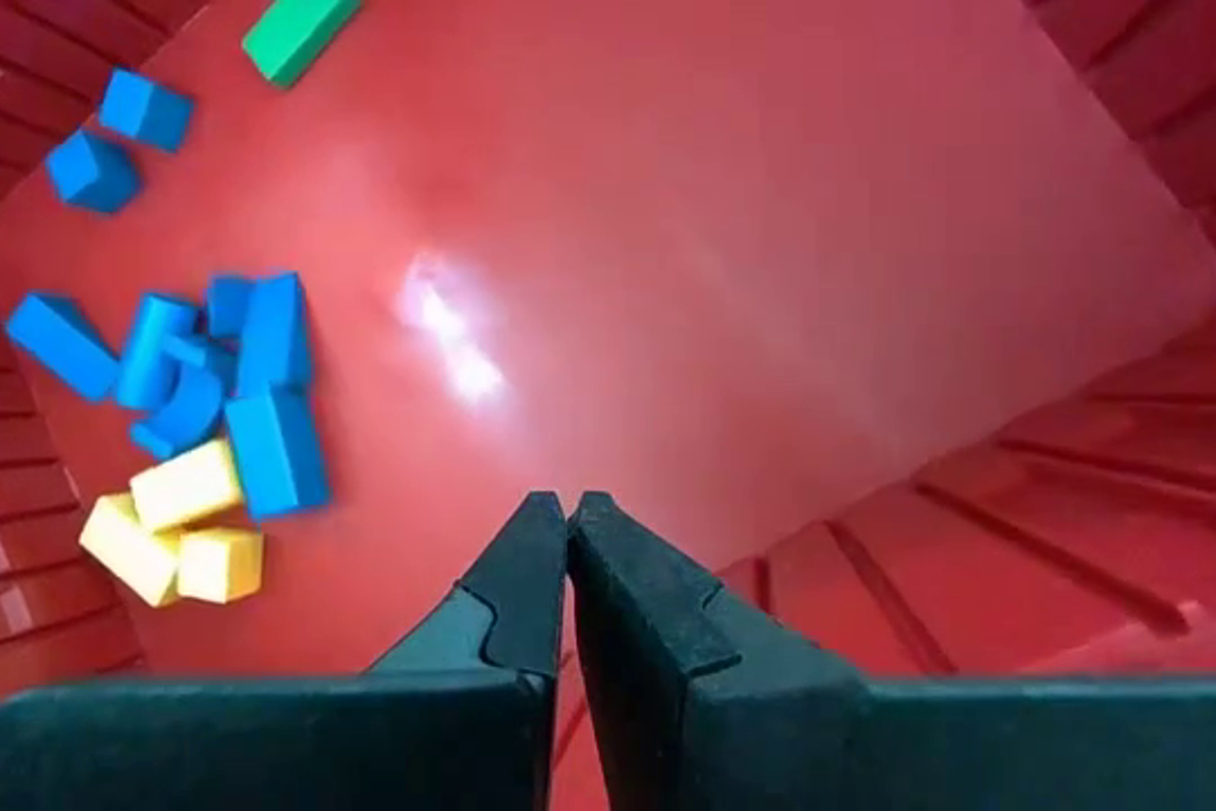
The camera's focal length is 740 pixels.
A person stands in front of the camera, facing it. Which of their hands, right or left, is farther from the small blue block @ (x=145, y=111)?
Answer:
left
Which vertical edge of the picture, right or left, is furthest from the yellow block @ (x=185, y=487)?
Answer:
right
